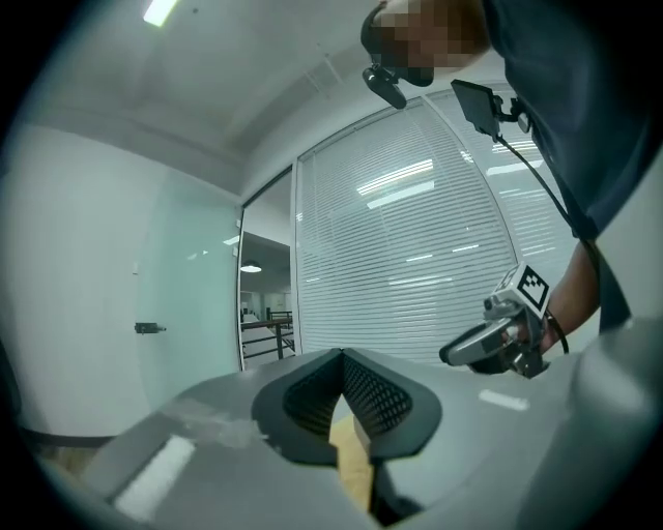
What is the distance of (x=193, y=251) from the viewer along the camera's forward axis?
110.2 centimetres

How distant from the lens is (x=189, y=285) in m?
1.023

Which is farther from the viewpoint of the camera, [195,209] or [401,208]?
[195,209]

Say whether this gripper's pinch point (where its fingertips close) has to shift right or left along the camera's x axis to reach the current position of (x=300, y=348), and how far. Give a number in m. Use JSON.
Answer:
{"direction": "left", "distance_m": 0.205}

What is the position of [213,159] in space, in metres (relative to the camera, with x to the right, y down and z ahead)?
(-1.450, -1.293, 1.390)

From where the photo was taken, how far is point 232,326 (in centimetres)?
128.5

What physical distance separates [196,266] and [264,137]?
75.49 inches

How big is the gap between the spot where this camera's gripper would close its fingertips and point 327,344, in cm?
77.4

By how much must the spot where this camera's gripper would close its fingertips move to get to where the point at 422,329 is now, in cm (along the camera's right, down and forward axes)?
(36.5, 21.5, 47.5)

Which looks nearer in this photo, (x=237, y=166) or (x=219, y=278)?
(x=219, y=278)

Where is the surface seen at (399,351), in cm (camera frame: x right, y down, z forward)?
(29.0, 37.8, 61.5)

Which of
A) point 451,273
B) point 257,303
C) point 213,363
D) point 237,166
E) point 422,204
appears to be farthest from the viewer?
point 257,303

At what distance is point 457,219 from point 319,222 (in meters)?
0.744

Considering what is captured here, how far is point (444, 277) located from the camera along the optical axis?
57.1cm

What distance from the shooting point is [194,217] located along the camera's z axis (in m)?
1.139

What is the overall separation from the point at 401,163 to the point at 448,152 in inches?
10.15

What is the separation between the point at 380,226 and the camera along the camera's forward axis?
75.0 cm

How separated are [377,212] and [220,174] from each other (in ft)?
6.264

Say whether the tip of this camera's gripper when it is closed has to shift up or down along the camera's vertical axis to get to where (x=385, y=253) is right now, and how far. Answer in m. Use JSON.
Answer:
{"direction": "up", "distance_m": 0.118}

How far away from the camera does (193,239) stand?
3.651 ft

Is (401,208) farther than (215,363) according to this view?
No

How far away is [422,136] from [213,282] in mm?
1915

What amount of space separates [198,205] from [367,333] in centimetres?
180.6

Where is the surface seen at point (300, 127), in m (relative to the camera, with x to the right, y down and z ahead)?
(-0.336, -1.412, 1.259)

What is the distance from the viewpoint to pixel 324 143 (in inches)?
41.20

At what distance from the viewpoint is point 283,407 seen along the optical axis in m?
0.061

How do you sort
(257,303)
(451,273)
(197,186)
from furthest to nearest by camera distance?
(257,303), (197,186), (451,273)
